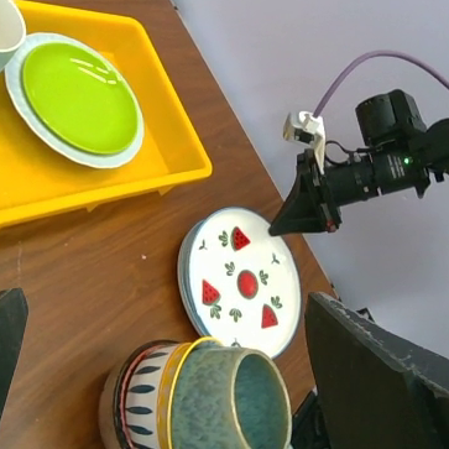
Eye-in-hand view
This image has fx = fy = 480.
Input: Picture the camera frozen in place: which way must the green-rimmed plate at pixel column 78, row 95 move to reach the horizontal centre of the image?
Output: Right.
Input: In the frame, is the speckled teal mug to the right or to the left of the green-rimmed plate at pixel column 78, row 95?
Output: Right.
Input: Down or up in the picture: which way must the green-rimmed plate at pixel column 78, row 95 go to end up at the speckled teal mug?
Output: Down.
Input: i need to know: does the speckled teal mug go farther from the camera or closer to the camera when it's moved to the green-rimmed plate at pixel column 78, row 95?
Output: Farther.
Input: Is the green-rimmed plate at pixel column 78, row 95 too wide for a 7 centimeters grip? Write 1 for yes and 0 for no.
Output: 1
